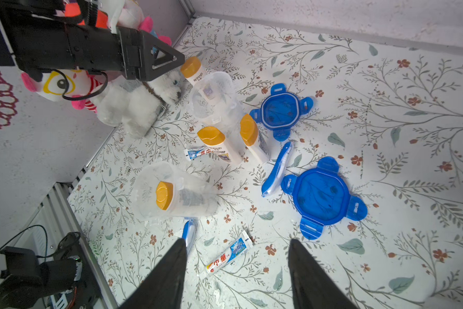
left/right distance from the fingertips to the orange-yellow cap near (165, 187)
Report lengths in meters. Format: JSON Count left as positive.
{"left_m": 0.104}
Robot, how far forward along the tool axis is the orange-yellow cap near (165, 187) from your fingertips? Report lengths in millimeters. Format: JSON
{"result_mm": 133}
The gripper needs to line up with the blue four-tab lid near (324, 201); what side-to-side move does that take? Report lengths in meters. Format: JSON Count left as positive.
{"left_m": -0.142}
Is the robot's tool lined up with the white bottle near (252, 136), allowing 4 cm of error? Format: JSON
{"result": true}
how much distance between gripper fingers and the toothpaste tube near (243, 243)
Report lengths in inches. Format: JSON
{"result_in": 9.3}
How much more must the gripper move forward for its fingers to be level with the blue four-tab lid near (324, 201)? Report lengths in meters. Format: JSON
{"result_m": 0.160}
